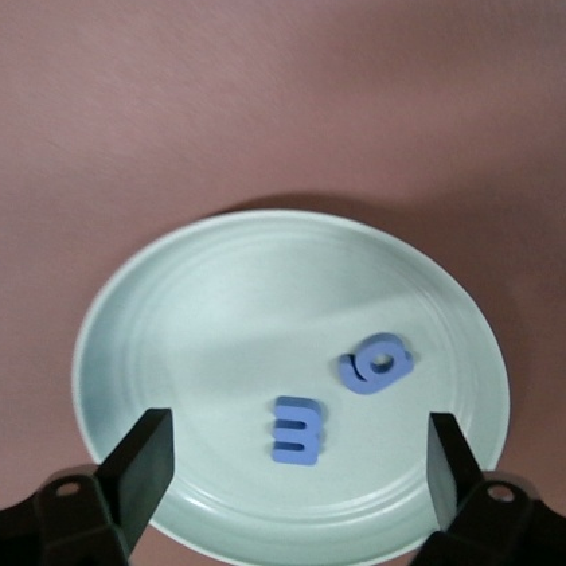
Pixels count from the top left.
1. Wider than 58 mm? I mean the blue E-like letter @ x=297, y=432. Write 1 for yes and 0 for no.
0
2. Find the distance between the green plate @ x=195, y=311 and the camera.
249 mm
